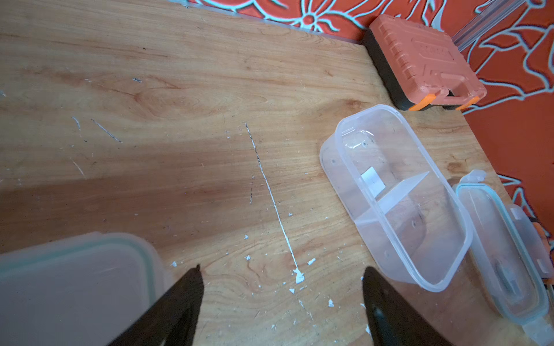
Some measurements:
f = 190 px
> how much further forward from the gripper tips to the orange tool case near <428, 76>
13.0 in
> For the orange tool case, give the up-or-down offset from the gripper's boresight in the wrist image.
2.6 in up
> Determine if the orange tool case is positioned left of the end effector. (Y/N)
N
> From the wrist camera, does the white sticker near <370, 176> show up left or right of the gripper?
right
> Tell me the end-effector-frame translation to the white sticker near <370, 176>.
5.4 in to the right, 2.2 in down and 7.7 in forward
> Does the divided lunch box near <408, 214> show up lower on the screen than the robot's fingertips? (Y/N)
N
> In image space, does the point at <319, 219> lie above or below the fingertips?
above
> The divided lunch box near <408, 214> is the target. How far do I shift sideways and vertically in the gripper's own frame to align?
7.7 in to the right and 4.1 in down
